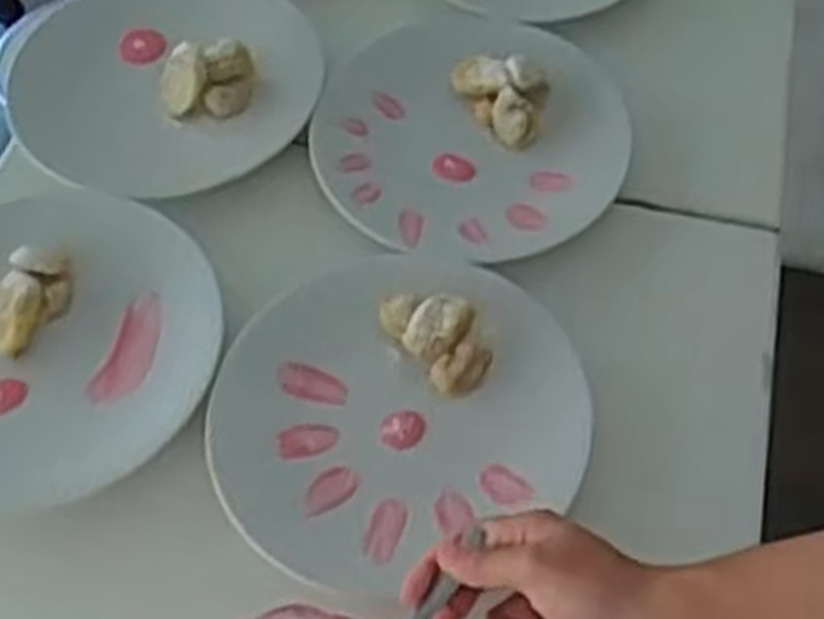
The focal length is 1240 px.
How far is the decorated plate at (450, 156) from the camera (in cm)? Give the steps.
Endpoints: (308, 140), (631, 140)
Physical span ≈ 20.9 cm
Span in pixels = 631 - 308 = 323 px
Distance = focal length · physical span / span in pixels = 1240 · 20.9 / 323 = 80.2 cm
